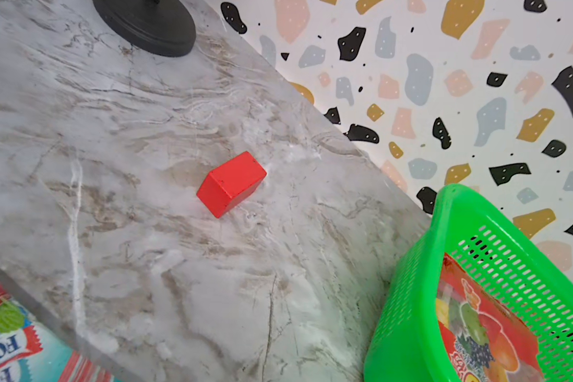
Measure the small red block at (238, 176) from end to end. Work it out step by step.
Physical size ≈ 5.9 cm
Endpoints: (204, 202), (257, 162)
Apparent size = √((257 - 204)² + (202 - 162)²) = 66 px
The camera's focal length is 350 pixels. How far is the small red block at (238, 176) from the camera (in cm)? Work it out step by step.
Depth = focal length · physical size / apparent size = 350 · 5.9 / 66 = 31.3 cm
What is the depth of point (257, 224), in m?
0.320
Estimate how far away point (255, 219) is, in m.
0.323
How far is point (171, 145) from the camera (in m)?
0.315
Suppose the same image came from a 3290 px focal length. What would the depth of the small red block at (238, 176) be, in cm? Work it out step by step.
Depth = focal length · physical size / apparent size = 3290 · 5.9 / 66 = 294.1 cm
